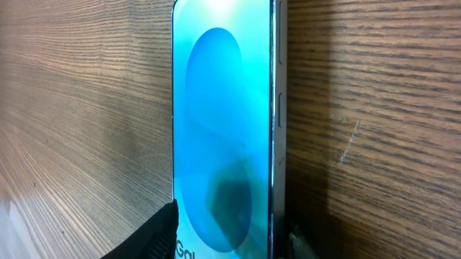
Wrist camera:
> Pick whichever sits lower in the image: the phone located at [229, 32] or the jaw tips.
the jaw tips
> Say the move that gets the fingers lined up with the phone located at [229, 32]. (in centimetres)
0 cm to the right, then 7 cm up
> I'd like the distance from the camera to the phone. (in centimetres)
approx. 9 cm
